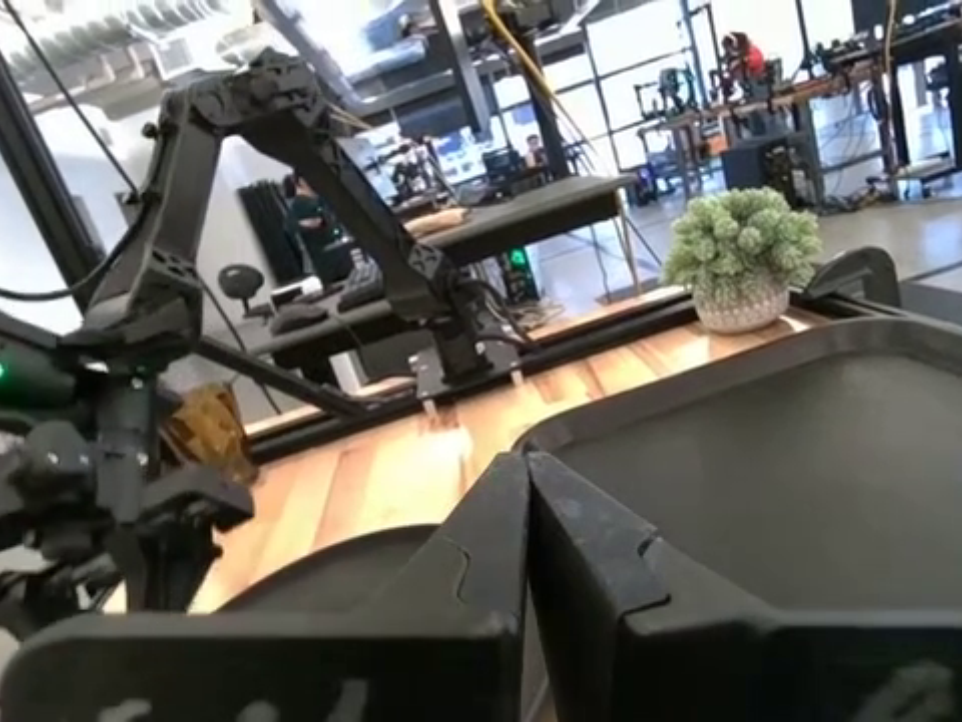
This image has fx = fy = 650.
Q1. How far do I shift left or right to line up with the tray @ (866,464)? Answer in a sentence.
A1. The horizontal offset in the image from the tool tip to the tray @ (866,464) is 24.2cm to the right.

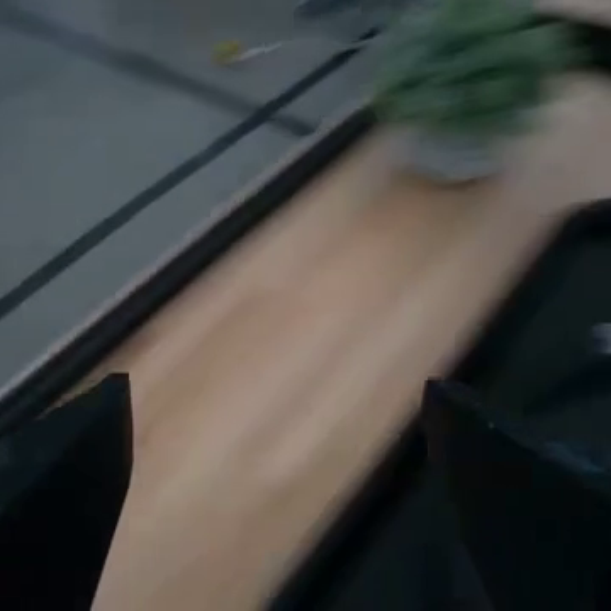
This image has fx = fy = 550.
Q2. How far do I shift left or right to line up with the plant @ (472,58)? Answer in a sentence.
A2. The horizontal offset in the image from the tool tip to the plant @ (472,58) is 14.6cm to the right.

